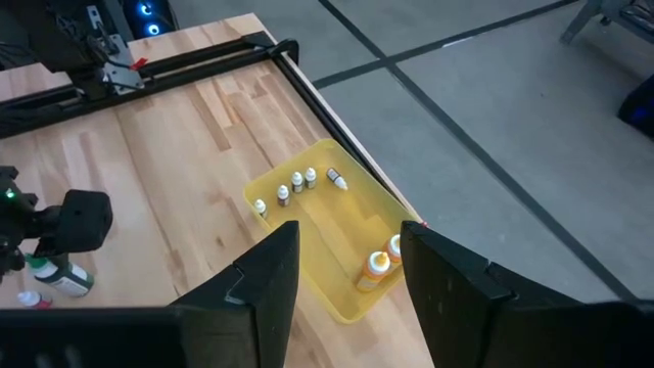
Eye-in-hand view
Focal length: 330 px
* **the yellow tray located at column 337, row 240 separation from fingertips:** 447 mm
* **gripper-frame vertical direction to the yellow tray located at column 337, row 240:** down
